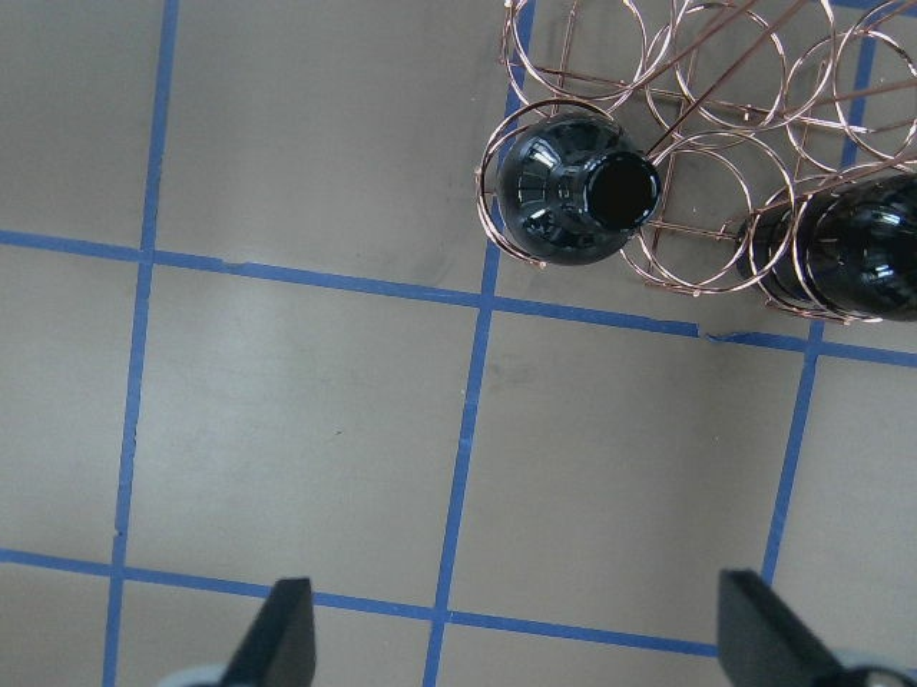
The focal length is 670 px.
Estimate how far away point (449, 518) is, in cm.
49.4
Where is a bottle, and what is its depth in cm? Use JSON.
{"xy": [578, 186], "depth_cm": 22.6}
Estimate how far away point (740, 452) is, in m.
0.49
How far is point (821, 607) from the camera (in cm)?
49.9
